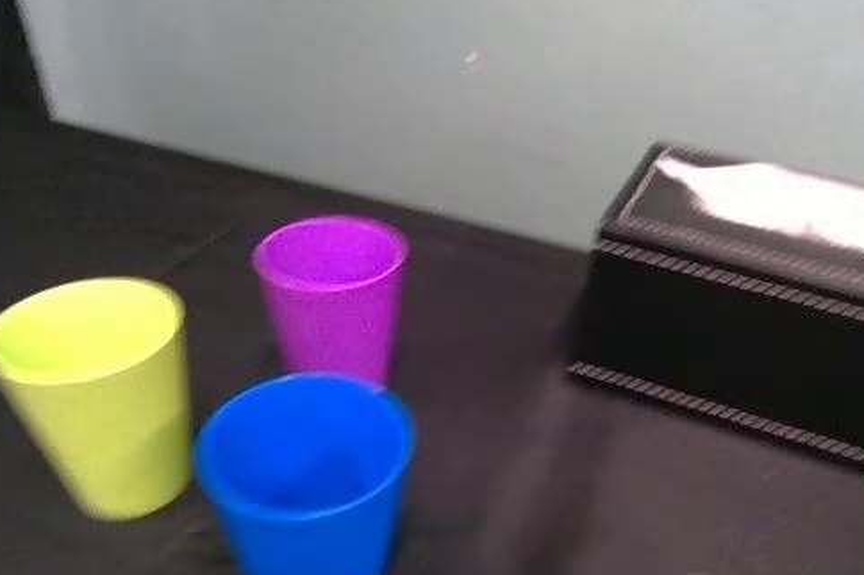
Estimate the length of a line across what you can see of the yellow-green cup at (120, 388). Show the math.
Real size ≈ 9.4 cm
Edge pixels: (52, 288), (185, 485)
Size in pixels = √((185 - 52)² + (485 - 288)²) = 238 px
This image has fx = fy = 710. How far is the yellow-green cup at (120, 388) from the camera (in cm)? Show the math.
Distance = focal length × real size / size in pixels = 710 × 9.4 / 238 = 28.0 cm
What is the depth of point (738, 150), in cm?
67.0
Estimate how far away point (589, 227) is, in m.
0.771
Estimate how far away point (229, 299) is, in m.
0.421
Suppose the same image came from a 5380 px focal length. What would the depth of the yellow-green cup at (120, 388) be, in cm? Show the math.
Distance = focal length × real size / size in pixels = 5380 × 9.4 / 238 = 212.5 cm
